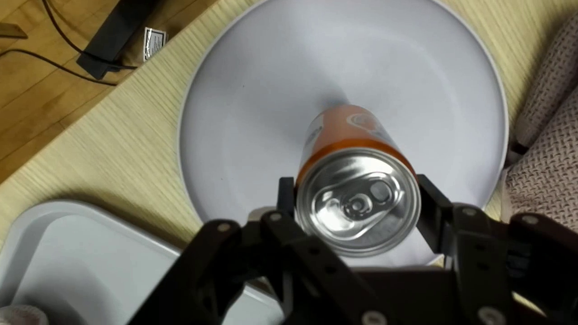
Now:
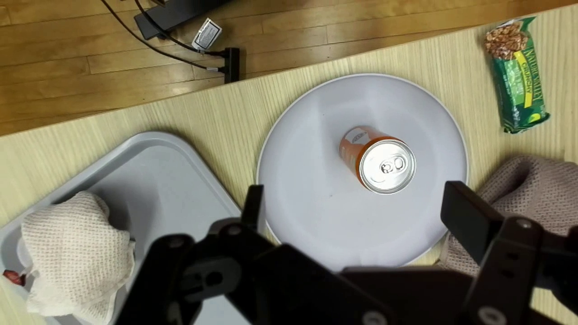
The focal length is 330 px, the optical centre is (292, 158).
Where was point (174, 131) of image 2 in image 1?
[68, 193]
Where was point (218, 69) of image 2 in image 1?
hidden
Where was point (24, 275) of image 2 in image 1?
out of view
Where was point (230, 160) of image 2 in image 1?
[156, 200]
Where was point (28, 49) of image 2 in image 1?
[6, 138]
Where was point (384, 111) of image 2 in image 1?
[329, 41]
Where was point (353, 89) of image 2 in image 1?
[266, 29]
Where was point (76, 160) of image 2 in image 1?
out of view
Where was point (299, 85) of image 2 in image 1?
[190, 61]
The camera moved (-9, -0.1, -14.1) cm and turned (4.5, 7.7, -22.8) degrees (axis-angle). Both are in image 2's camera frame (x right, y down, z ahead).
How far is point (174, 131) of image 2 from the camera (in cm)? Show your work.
Same point in image 1: (68, 193)
Lens distortion: small
Corrected for the turn = (68, 193) rotated by (-4.5, -7.7, 22.8) degrees = (-4, 115)
Shift in x = -4 - 174 = -178 px
Pixels from centre = -4 - 292 = -296 px
Depth = (focal length * move right - pixels from centre * move ahead) / shift = (330 * (-9) - (-296) * (-14.1)) / (-178) = (-2970 - 4173.6) / (-178) = -7143.6 / (-178) = 40.1 cm
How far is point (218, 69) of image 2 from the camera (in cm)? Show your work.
Same point in image 1: hidden, so can't triangulate
Depth: about 104.6 cm
